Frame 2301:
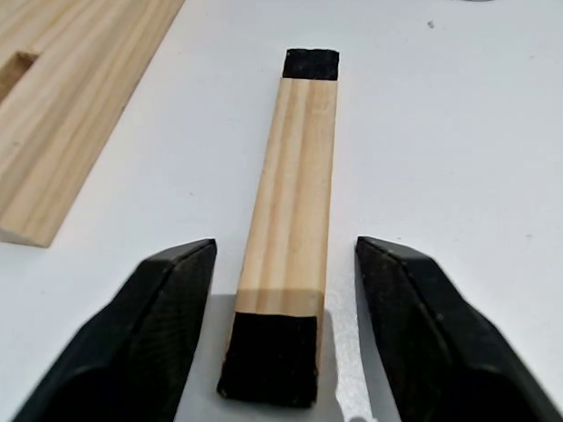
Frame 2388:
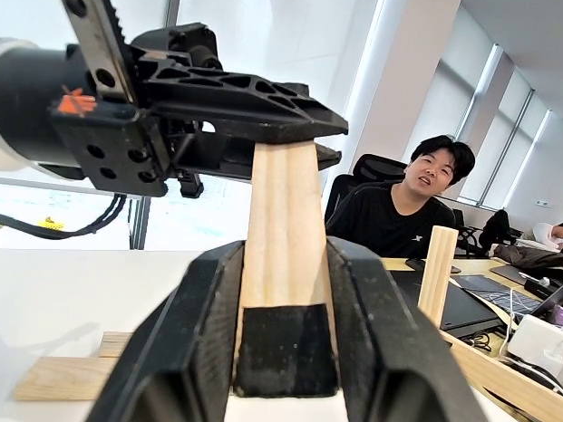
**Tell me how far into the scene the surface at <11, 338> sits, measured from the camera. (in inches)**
11 in

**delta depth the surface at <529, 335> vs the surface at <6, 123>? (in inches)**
13 in

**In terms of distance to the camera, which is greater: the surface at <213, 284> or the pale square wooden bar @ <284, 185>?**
the pale square wooden bar @ <284, 185>

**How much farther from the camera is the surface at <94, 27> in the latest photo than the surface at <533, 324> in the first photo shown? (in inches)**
1 in

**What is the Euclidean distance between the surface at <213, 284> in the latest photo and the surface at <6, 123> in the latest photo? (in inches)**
6 in

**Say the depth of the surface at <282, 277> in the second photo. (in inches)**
4 in

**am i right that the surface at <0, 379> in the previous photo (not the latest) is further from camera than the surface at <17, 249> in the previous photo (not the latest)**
no

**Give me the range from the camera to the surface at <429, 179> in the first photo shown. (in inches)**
4 in

